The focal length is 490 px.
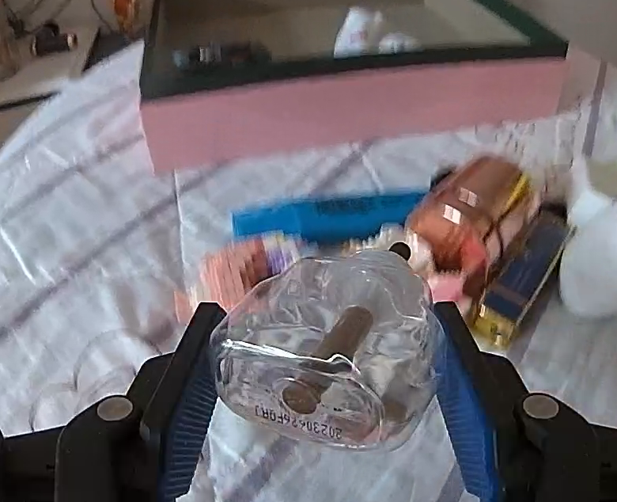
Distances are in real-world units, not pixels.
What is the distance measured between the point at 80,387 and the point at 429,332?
0.448 feet

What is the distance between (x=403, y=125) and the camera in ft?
0.942

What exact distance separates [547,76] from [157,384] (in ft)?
1.011

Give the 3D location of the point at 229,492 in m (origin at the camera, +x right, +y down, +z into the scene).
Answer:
(-0.026, 0.082, 0.149)

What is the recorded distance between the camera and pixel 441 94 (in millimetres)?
277

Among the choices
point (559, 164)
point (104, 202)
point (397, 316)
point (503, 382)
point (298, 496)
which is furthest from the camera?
point (559, 164)

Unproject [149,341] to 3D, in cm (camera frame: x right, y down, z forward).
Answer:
(-6.4, 3.8, 19.0)

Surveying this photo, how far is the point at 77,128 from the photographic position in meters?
0.300

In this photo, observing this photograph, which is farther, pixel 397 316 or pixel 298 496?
pixel 298 496

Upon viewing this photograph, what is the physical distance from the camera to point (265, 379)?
0.108 meters

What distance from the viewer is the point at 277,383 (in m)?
0.107

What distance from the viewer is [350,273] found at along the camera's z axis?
12.9cm

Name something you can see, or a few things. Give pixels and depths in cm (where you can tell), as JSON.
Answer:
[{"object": "blue case", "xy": [334, 214], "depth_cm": 22.6}, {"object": "striped bedspread", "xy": [58, 238], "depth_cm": 22.8}, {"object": "blue-gold bar", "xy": [524, 294], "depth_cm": 19.1}, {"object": "copper cylinder", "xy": [473, 207], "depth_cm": 19.2}, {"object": "clear glass bottle", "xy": [327, 357]}]

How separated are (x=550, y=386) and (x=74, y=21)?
1.395 meters

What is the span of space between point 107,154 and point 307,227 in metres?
0.145

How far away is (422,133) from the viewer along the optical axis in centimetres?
29.4

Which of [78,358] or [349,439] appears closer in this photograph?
[349,439]

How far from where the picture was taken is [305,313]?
12.0 centimetres
